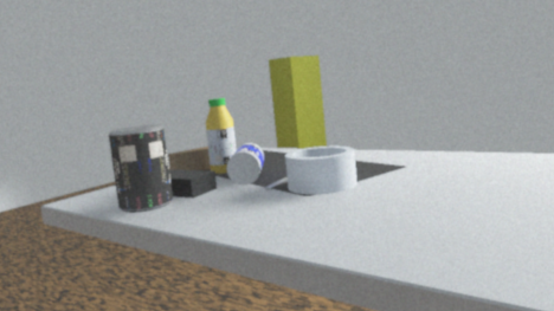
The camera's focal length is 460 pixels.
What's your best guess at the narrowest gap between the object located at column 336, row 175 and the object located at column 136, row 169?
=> 0.164 metres
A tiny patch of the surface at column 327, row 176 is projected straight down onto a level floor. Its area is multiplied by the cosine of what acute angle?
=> 90 degrees
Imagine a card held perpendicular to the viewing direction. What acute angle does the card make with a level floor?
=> 80 degrees
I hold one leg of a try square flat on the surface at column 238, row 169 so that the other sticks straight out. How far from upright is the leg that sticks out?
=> 90 degrees
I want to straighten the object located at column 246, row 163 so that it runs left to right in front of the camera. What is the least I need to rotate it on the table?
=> 88 degrees
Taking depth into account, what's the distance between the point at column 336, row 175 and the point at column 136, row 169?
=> 0.262 metres
